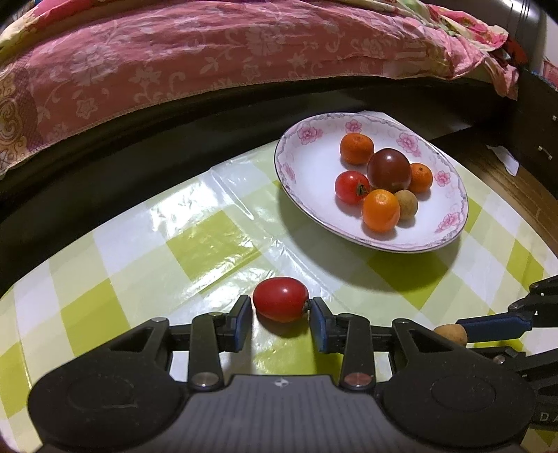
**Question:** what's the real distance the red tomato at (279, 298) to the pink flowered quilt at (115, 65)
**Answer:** Around 223 mm, point to point.

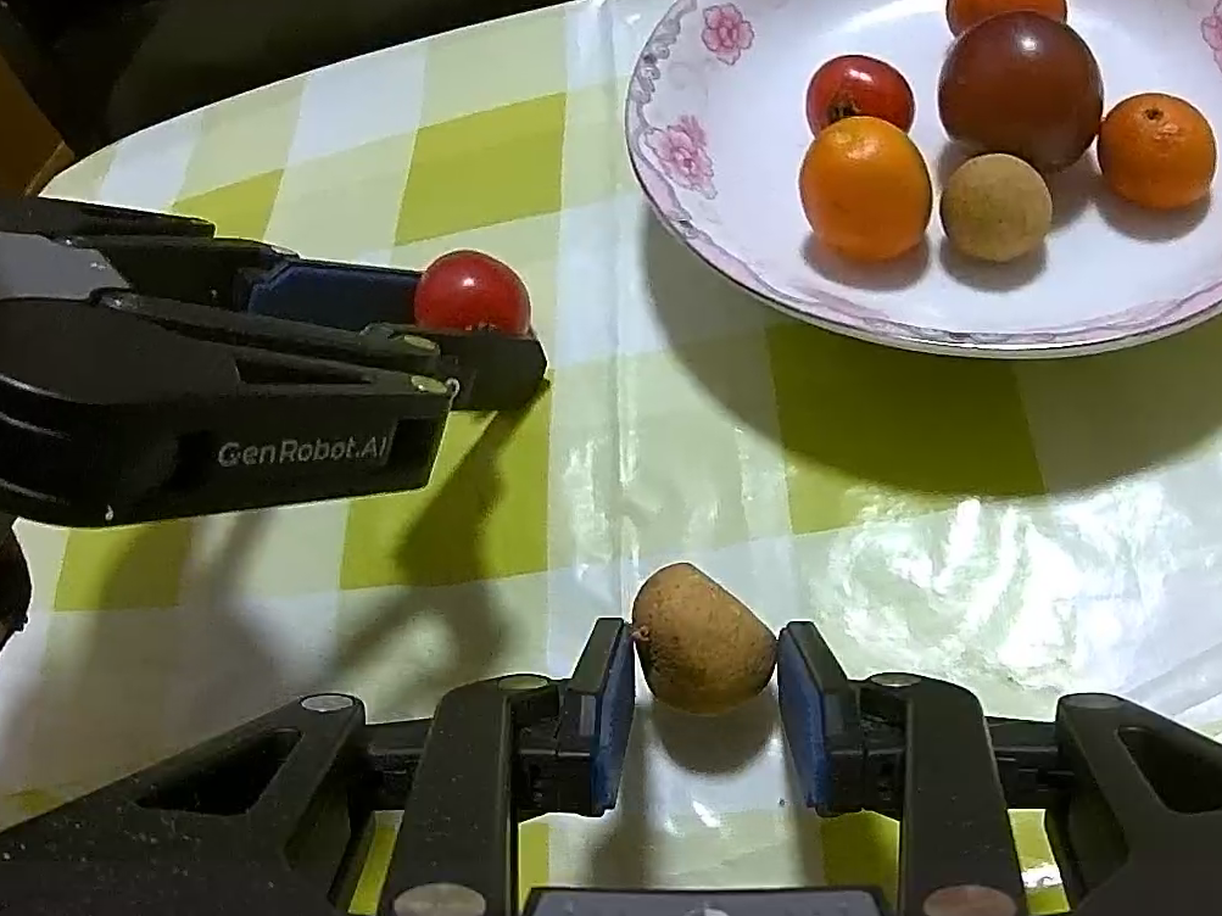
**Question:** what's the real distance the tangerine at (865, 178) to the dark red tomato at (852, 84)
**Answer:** Around 35 mm, point to point.

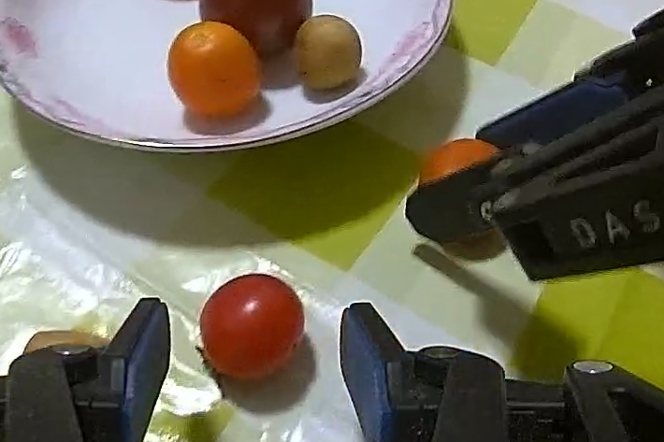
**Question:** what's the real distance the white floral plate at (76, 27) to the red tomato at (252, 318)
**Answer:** Around 172 mm, point to point.

